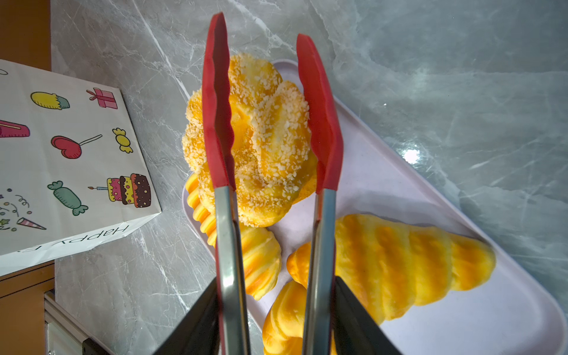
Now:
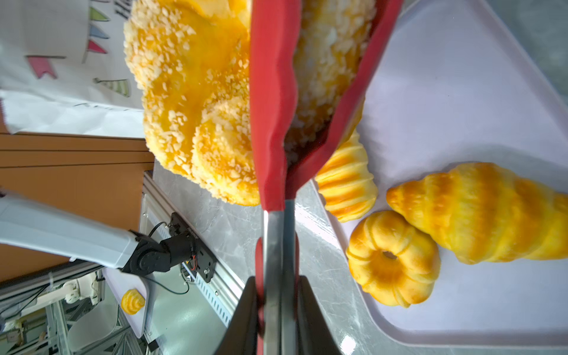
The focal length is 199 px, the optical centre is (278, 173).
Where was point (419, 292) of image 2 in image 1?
out of view
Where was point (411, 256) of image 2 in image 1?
hidden
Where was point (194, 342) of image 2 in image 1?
out of view
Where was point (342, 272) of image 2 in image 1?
out of view
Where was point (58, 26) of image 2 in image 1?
out of view
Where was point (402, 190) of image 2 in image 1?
[296, 258]
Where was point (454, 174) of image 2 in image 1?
hidden
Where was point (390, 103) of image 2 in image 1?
hidden
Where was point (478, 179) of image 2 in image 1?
[346, 238]
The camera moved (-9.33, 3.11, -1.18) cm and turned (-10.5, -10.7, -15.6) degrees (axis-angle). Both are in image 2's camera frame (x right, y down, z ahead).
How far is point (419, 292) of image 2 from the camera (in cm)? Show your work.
In image 1: out of view, so can't triangulate
Depth: about 18.6 cm
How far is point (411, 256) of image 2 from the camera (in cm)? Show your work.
In image 1: hidden, so can't triangulate
Depth: about 18.8 cm
